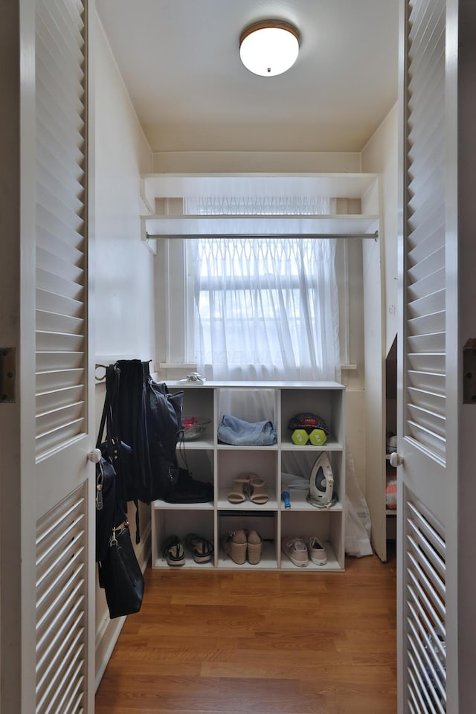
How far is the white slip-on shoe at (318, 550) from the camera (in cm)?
230.7
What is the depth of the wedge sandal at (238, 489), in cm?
239.6
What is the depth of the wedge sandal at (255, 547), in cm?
227.3
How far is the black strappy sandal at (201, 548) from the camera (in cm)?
233.0
